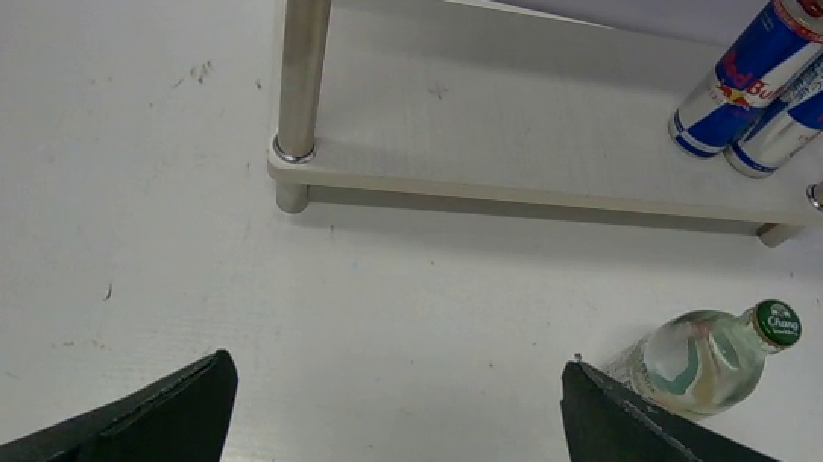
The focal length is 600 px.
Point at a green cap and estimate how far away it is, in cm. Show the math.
Pixel: (778, 321)
Edge pixels: (758, 304), (796, 341)
Apparent span = sqrt((796 - 758)^2 + (341 - 304)^2) = 53 px
True span: about 2.7 cm
Depth = focal length * true span / apparent span = 600 * 2.7 / 53 = 30.6 cm
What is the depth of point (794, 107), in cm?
45.3
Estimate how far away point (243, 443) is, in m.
0.388
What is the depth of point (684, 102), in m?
0.499
